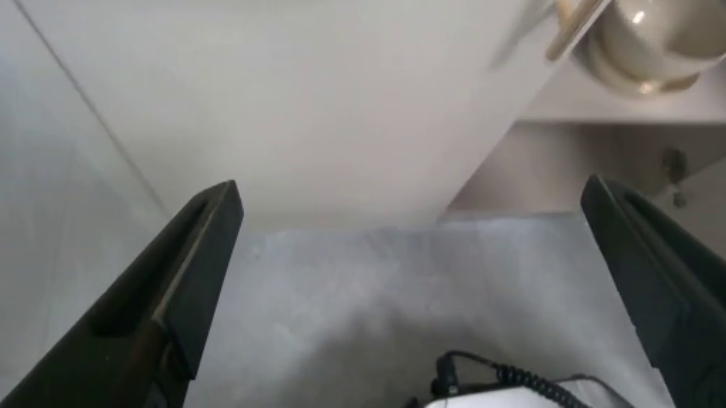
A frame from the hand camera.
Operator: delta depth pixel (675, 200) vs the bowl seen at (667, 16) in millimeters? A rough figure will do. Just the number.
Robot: 145
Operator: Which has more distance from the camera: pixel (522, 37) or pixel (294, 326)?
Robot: pixel (294, 326)
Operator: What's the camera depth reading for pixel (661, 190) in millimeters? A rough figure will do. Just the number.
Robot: 751
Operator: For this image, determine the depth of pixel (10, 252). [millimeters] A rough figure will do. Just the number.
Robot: 341
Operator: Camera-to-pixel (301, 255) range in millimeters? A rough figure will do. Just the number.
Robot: 799
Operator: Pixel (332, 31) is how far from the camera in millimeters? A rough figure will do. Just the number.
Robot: 325
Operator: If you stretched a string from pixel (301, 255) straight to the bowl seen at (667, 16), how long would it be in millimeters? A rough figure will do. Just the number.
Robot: 634
